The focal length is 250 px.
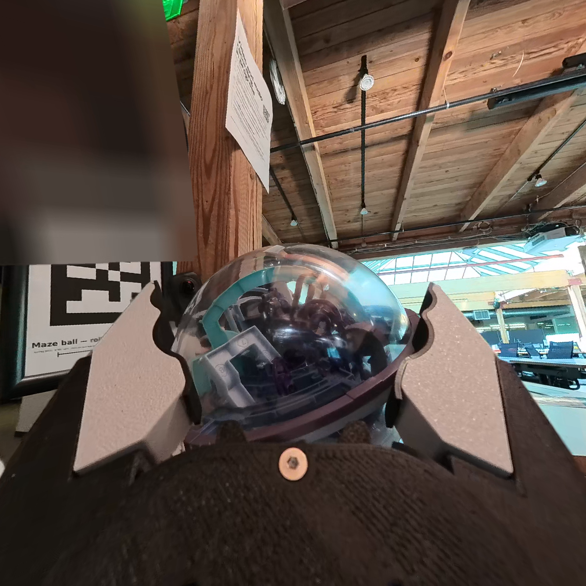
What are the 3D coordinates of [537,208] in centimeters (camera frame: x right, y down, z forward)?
(446.3, -153.4, 448.5)

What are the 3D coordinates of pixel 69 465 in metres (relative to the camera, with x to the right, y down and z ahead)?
(-0.048, 0.037, 0.052)

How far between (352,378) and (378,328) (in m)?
0.03

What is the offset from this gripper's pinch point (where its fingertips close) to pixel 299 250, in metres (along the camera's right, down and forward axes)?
(0.004, -0.013, 0.008)

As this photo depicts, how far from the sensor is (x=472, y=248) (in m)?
4.93

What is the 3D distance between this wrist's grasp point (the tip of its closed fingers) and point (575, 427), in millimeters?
796

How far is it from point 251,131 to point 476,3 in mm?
2534

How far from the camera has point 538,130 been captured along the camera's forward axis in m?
2.70

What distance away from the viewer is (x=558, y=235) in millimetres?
3955

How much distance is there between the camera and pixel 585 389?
9.823 ft

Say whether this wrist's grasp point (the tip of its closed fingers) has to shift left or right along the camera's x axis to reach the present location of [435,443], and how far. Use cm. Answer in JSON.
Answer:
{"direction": "right", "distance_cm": 3.4}

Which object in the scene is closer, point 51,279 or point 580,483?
point 580,483

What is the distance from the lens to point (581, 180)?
3579 millimetres

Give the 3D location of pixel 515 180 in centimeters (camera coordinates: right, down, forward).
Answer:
(348.7, -176.6, 386.1)

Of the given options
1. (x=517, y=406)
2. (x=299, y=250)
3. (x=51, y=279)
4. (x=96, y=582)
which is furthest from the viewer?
(x=51, y=279)

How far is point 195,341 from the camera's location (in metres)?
0.14

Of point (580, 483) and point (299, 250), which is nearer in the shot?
point (580, 483)

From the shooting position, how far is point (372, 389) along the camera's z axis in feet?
0.35

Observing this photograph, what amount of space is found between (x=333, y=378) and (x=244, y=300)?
0.212 ft

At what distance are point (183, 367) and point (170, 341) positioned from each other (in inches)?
1.28

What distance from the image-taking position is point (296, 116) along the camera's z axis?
2429 millimetres

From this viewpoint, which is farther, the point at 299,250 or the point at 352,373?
the point at 299,250

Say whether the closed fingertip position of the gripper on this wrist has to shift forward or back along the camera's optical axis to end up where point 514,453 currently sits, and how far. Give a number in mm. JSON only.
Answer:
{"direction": "back", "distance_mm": 98}

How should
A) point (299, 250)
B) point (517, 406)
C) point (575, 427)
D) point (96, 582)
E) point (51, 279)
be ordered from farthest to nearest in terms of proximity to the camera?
point (575, 427) > point (51, 279) > point (299, 250) > point (517, 406) > point (96, 582)

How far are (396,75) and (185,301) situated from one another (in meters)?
3.14

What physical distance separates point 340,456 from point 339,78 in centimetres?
314.7

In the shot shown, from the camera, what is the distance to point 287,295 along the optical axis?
5.49 inches
